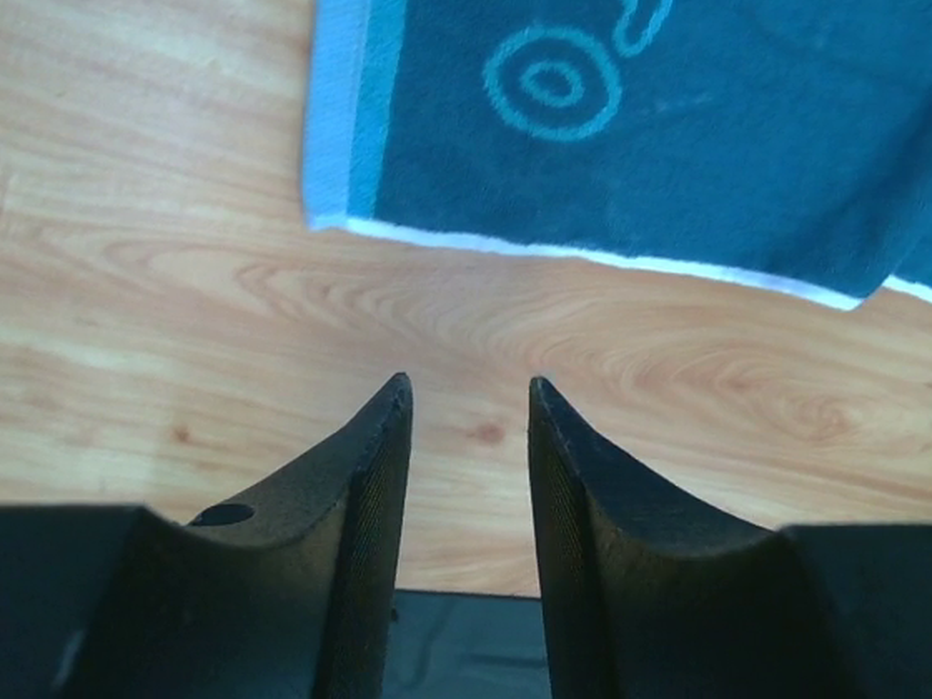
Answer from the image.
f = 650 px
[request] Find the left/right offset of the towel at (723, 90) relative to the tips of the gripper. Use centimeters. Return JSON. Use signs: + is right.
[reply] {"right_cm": 8.9}
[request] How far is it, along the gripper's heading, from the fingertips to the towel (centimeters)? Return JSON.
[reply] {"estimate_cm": 12.5}
